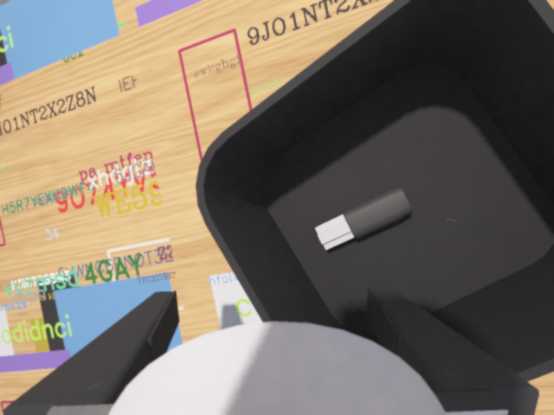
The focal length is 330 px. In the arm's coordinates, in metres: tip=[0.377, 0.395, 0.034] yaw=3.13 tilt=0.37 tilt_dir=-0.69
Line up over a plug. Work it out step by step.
Plug: pixel (364, 218)
Going straight down, the gripper lands at: (300, 271)
Gap right in the image ≈ 0.033 m
Gap up in the image ≈ 0.029 m
Image right, in the arm's axes = (cos(yaw), sin(yaw)) = (cos(3.13), sin(3.13)) = (-1.000, 0.012)
Image up, in the arm's axes = (-sin(yaw), cos(yaw)) = (-0.012, -1.000)
Move = gap right × image right + gap up × image up = 0.033 × (-1.000, 0.012) + 0.029 × (-0.012, -1.000) = (-0.033, -0.029) m
New position = tip + move = (0.377, 0.395) + (-0.033, -0.029) = (0.344, 0.366) m
Distance to move = √((-0.033)² + (-0.029)²) = 0.044 m
Lined up already (within 0.02 m)? 0.044 ≥ 0.02, so no
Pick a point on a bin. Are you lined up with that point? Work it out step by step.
Bin: pixel (426, 134)
Going straight down, the gripper lands at: (300, 271)
Gap right in the image ≈ 0.060 m
Gap up in the image ≈ 0.068 m
Image right, in the arm's axes = (cos(yaw), sin(yaw)) = (cos(3.13), sin(3.13)) = (-1.000, 0.012)
Image up, in the arm's axes = (-sin(yaw), cos(yaw)) = (-0.012, -1.000)
Move = gap right × image right + gap up × image up = 0.060 × (-1.000, 0.012) + 0.068 × (-0.012, -1.000) = (-0.061, -0.067) m
New position = tip + move = (0.377, 0.395) + (-0.061, -0.067) = (0.316, 0.328) m
Distance to move = √((-0.061)² + (-0.067)²) = 0.091 m
Lined up (within 0.02 m)? 0.091 ≥ 0.02, so no
